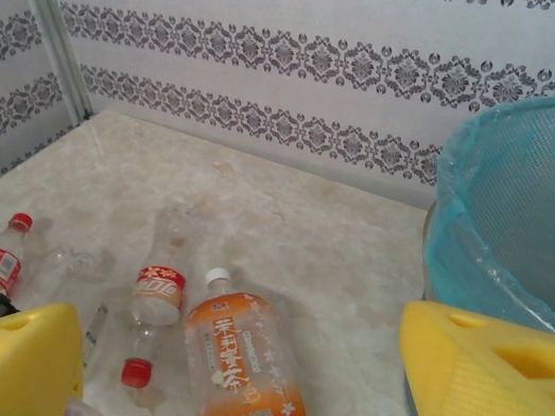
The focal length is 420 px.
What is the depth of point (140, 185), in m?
0.732
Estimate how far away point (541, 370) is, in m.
0.070
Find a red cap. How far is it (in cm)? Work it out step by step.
Location: (137, 368)
Edges: (122, 369), (150, 376)
Apparent size = sqrt((150 - 122)^2 + (376 - 369)^2) = 29 px
Real size ≈ 2.9 cm
Depth = focal length * real size / apparent size = 420 * 2.9 / 29 = 42.0 cm
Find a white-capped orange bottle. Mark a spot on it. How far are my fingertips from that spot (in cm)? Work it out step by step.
Where the fingertips would meet: at (240, 323), depth ≈ 9.3 cm
White-capped orange bottle: at (239, 365), depth ≈ 39.0 cm
Forward = object depth - fingertip depth = 39.0 - 9.3 = 29.7 cm
Right of the fingertips ≈ 0.1 cm
Down from the fingertips ≈ 15.2 cm
Total distance = sqrt(forward^2 + right^2 + down^2) = sqrt(29.7^2 + 0.1^2 + 15.2^2) = 33.4 cm
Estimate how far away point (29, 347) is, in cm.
7.3
